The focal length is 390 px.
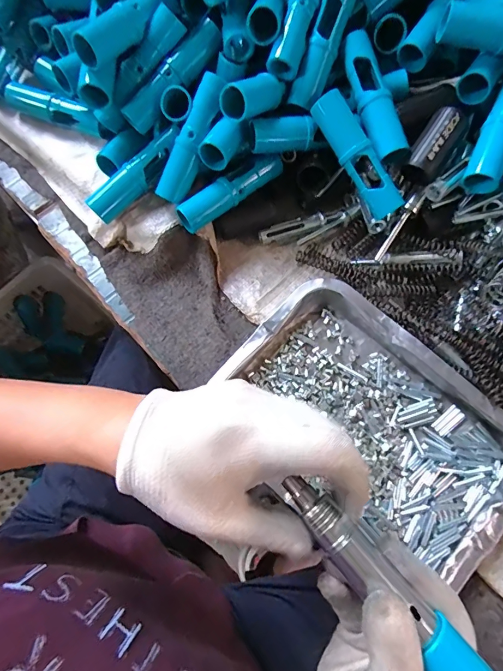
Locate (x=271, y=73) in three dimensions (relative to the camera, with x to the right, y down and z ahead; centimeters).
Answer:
(1.9, -24.3, 36.3)

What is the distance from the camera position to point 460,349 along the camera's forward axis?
367 mm

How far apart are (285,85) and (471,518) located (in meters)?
0.423

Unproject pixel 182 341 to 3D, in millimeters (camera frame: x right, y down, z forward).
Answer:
(-70, 6, 399)

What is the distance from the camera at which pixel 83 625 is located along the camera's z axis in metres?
0.230

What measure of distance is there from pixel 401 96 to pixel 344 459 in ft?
1.201

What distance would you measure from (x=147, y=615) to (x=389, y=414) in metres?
0.252

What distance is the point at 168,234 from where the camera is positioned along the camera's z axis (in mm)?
407

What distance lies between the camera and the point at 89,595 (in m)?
0.254

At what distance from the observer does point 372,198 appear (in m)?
0.365

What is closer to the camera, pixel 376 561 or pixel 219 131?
pixel 376 561

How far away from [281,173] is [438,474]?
0.330 m

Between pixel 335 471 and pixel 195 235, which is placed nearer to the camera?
pixel 335 471

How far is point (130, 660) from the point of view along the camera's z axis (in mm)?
230

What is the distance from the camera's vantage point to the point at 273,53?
1.162 ft

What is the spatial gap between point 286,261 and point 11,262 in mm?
706

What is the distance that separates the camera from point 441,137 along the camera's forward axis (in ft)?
1.143

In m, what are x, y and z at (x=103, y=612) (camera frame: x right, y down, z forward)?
(-0.093, 0.175, 0.247)

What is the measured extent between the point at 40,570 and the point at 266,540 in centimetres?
16.5

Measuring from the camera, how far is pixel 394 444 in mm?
350

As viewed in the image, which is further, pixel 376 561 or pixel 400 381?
pixel 400 381
